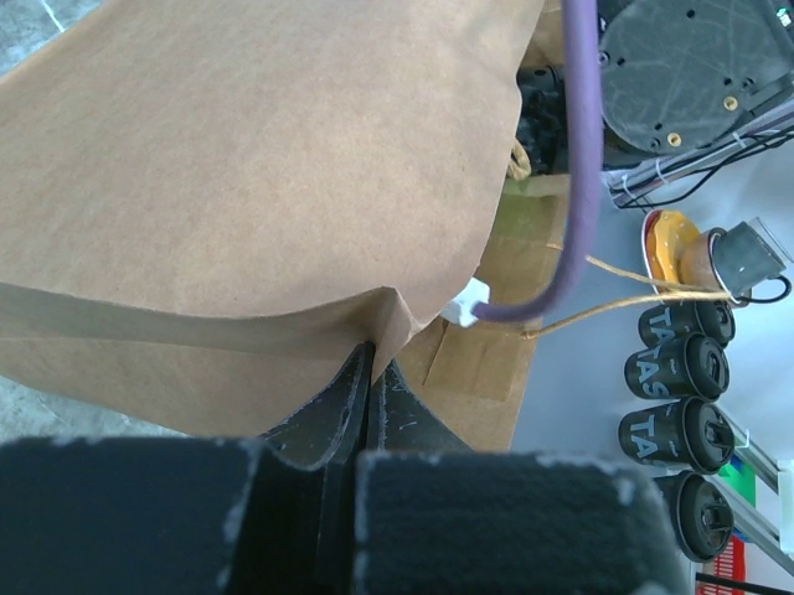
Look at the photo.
Width across the black coffee cup located at [687, 366], please. (Unit: centimeters) A rough figure will do. Digits only. 7
